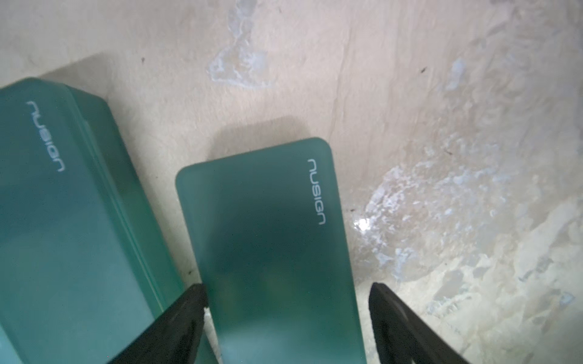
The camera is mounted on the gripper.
Relative to the end effector, the green case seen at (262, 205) falls on the left.
As shown by the wrist cam, the gripper reaches the green case in aim by moving up.
